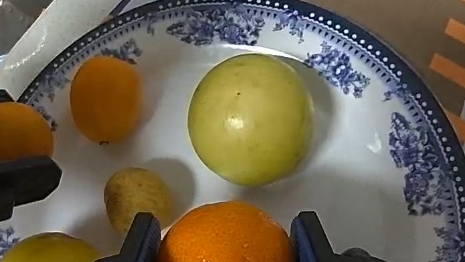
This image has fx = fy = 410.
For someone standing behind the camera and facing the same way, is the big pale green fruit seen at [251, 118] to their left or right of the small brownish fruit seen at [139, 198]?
right
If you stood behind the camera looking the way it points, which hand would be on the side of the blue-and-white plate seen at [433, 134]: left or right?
right
